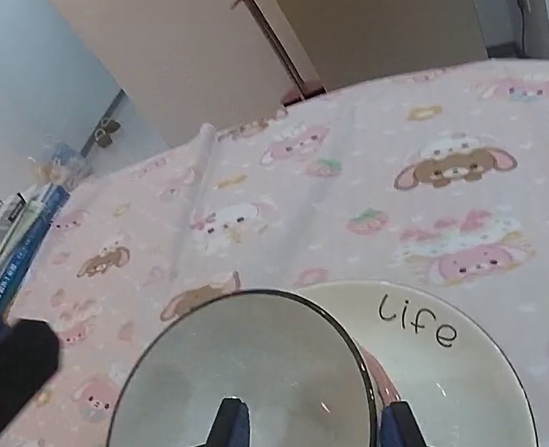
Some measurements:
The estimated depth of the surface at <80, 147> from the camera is 126.9 inches.
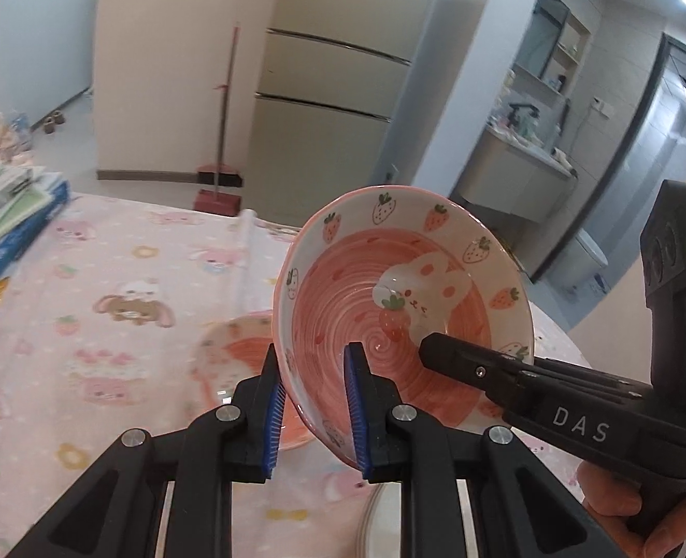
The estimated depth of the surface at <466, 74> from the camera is 41.5 inches.
